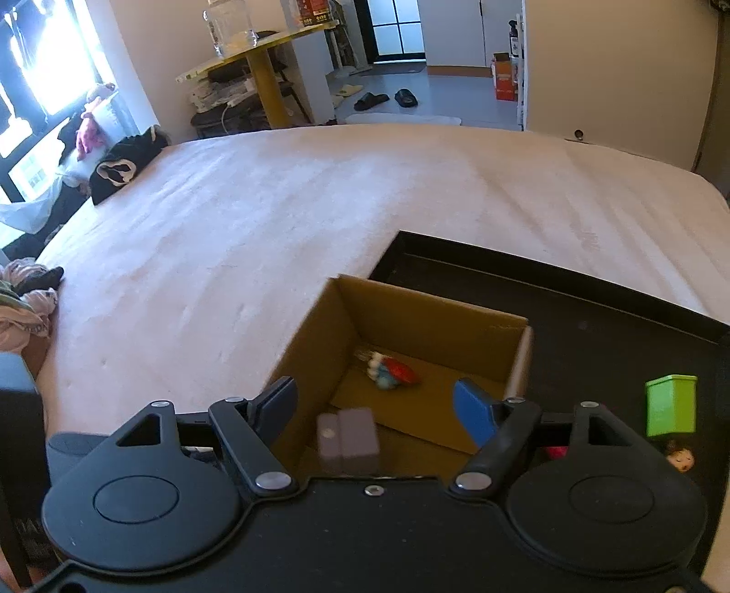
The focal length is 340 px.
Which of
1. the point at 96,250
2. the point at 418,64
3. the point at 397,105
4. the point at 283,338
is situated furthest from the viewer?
the point at 418,64

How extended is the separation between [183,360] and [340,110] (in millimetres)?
2046

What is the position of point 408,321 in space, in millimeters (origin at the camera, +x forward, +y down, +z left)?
(254, 16, -25)

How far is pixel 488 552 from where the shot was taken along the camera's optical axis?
3.8cm

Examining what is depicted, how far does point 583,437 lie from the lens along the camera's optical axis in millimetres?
66

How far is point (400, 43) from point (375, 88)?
0.894 metres

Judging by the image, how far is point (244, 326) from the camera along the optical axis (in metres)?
0.370

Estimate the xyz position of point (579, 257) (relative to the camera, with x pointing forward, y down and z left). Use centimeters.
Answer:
(35.4, -5.2, -24.6)

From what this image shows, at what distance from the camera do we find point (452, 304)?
219 mm

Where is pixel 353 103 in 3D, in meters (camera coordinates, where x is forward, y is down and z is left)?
(2.006, -1.326, 0.144)

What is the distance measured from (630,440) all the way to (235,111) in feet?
5.252

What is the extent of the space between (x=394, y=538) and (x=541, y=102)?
163.7cm

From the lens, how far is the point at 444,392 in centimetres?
27.2

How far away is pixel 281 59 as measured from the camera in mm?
1325

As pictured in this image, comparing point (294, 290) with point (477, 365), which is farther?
point (294, 290)

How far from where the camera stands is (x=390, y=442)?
25.7 centimetres

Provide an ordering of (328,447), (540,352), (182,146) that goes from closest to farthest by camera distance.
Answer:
1. (328,447)
2. (540,352)
3. (182,146)

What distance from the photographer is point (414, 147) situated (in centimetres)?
57.0

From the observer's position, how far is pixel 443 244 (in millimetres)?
348

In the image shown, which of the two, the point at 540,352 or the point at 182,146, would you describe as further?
the point at 182,146

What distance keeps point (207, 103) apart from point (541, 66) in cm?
153.7

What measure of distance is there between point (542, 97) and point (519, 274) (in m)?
1.339

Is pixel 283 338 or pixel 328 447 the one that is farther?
pixel 283 338
